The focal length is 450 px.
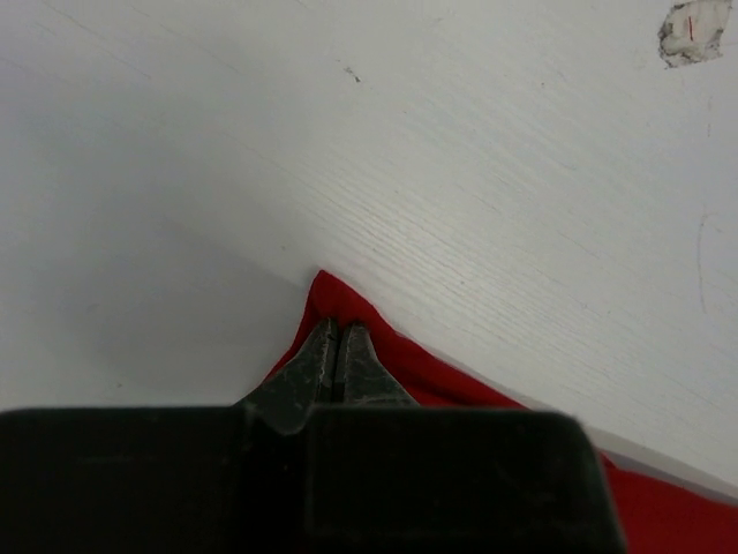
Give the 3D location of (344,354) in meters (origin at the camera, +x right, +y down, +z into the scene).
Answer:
(-0.004, 0.018, 0.111)

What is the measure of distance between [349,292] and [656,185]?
0.122m

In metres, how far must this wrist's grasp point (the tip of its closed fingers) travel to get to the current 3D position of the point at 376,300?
0.016

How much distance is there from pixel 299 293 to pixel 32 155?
87 millimetres

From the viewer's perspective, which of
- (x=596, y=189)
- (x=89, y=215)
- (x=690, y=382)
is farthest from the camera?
(x=690, y=382)

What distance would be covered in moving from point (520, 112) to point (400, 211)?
53 millimetres

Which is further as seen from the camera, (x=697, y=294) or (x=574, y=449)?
(x=697, y=294)

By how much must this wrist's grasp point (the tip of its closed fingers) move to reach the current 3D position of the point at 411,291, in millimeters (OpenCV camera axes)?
(23, -13, 8)

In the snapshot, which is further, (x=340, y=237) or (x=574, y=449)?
(x=340, y=237)

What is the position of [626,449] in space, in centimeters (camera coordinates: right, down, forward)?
(11.3, 7.1, 19.0)

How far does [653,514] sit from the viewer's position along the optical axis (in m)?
0.197

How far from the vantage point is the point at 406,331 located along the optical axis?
160 mm

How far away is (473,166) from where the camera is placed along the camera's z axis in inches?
6.02

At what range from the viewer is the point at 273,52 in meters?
0.135

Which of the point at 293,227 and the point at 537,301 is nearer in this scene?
the point at 293,227

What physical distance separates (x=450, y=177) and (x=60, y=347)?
0.136 meters

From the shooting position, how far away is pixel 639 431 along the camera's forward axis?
189 millimetres

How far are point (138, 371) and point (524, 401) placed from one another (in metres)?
0.140

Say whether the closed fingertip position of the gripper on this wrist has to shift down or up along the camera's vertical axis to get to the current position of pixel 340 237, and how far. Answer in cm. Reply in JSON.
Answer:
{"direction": "up", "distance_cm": 3.1}

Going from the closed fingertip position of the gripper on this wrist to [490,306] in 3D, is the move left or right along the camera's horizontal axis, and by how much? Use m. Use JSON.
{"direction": "right", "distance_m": 0.053}

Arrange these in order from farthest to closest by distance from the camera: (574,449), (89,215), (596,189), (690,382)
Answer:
(690,382)
(596,189)
(89,215)
(574,449)

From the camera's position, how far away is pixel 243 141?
0.453 ft

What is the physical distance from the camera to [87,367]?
0.467 feet

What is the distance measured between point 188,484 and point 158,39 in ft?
0.446

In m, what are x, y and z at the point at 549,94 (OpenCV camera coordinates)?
(0.064, -0.064, 0.153)

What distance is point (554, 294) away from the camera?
168 millimetres

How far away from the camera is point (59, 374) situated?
14.1 cm
